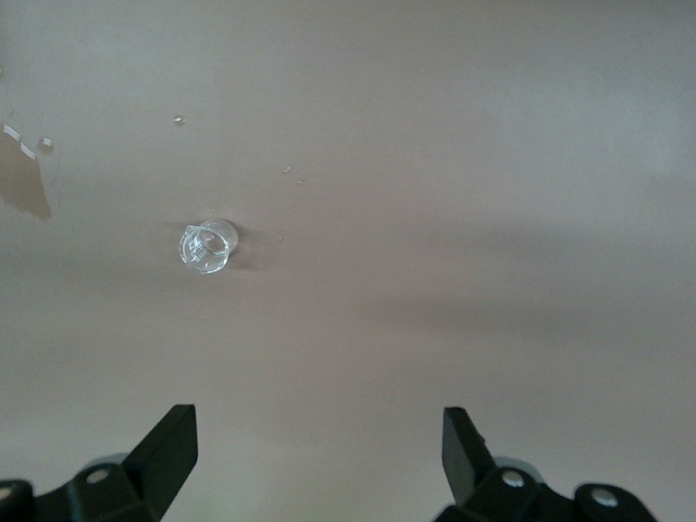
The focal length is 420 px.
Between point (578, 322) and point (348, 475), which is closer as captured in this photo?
point (578, 322)

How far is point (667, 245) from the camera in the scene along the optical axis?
488 mm

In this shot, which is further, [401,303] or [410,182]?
[401,303]

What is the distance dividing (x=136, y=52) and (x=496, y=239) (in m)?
0.432

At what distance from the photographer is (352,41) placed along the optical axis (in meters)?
0.422

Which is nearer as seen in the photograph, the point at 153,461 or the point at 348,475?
the point at 153,461

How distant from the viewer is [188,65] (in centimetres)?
42.6

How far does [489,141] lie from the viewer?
0.452 meters

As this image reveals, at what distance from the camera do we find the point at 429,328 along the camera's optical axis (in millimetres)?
515

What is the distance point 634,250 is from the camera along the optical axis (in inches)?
19.29

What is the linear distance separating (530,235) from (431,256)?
0.116 meters

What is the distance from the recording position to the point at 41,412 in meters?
0.543

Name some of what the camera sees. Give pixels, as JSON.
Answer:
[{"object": "glass", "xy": [206, 246]}]

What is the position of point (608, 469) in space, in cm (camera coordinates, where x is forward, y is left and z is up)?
(58.1, -35.9, -28.8)

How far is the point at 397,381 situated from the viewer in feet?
1.756

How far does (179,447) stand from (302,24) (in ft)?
1.344

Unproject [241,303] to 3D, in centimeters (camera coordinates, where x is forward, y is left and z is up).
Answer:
(50.3, 13.0, -4.9)

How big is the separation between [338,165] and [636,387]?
18.79 inches
